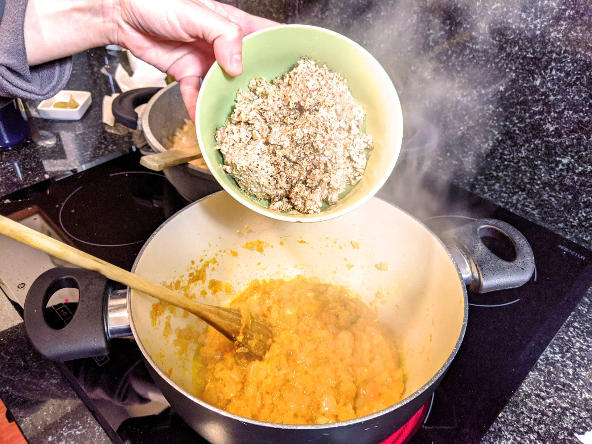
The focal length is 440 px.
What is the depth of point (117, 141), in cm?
66.9
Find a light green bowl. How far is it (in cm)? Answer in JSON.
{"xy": [281, 60], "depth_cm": 37.7}
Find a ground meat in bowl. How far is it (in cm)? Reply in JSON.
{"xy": [295, 138], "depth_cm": 36.4}
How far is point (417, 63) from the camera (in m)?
0.544
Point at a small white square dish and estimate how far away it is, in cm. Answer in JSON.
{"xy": [64, 112], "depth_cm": 68.1}
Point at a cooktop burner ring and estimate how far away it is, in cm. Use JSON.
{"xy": [93, 243], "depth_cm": 51.0}
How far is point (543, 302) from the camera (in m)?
0.464
